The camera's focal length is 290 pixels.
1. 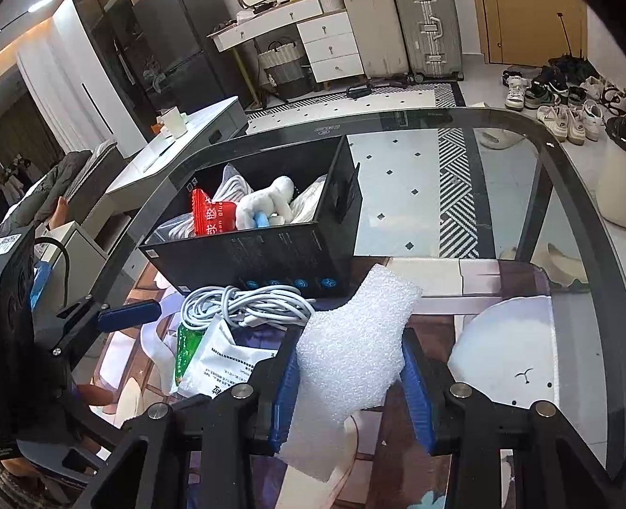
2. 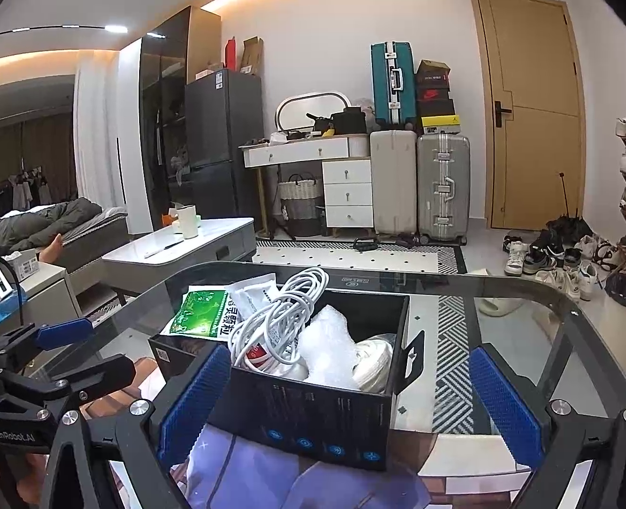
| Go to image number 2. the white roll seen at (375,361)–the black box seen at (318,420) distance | 62 millimeters. |
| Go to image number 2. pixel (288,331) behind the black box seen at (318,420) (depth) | 61 millimeters. |
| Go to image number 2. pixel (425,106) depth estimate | 1652 millimeters. |
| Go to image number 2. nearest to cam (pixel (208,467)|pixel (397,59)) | Pixel (208,467). |
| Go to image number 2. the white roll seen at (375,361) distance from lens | 188 millimeters. |
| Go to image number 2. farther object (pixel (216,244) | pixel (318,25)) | Pixel (318,25). |
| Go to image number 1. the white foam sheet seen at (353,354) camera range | 99 millimeters. |
